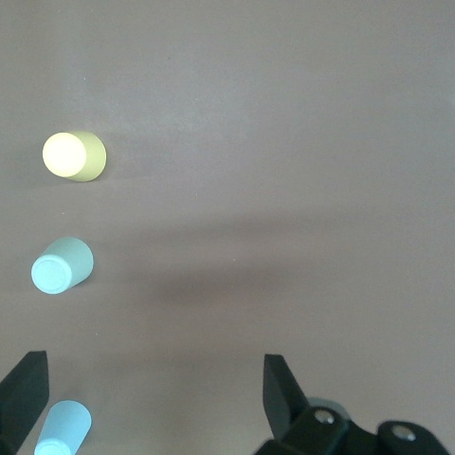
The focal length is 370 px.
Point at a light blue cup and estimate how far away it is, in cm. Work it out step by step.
Position in the image: (63, 265)
Opposite edges: (45, 250), (78, 282)
Apparent size = √((78 - 45)² + (282 - 250)²) = 46 px
Physical size ≈ 6.5 cm
Distance = focal length × physical size / apparent size = 370 × 6.5 / 46 = 52.3 cm
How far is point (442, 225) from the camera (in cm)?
56.4
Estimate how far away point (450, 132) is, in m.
0.540
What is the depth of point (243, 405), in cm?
61.8
